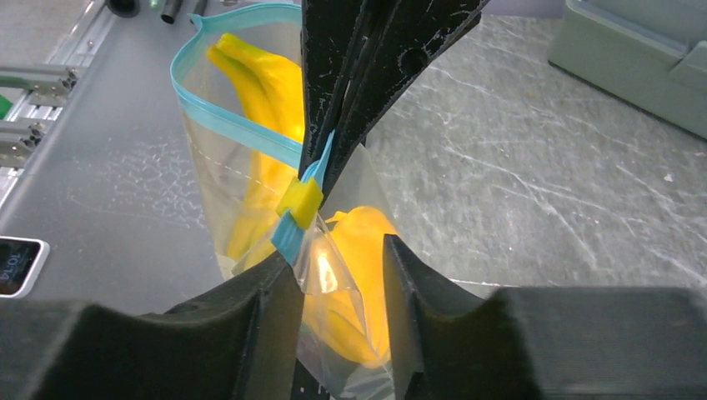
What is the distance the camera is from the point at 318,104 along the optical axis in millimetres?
123

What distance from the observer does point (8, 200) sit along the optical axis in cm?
51.6

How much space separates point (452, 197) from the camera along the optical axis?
0.50m

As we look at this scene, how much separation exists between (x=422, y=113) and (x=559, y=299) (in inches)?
21.95

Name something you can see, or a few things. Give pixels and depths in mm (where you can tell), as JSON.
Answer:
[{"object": "zipper", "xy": [225, 125], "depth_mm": 173}, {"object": "banana", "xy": [258, 76]}, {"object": "slider", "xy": [301, 199], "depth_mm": 121}]

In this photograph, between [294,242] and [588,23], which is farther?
[588,23]

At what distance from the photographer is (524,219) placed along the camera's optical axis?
483mm

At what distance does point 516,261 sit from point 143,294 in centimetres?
47.2

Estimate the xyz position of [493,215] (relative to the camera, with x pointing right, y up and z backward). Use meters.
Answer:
(0.179, -0.023, -0.487)

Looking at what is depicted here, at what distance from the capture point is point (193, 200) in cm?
50.5

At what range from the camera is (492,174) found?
0.52 metres

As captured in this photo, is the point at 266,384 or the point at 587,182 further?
the point at 587,182

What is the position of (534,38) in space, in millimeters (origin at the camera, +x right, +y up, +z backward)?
(309, 282, -634)

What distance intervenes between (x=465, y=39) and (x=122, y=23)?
64.3 cm

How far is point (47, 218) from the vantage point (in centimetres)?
50.1

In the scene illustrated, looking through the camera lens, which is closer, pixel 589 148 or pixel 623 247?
pixel 623 247

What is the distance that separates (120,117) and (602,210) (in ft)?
2.41

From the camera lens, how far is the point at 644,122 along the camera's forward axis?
54.7 cm
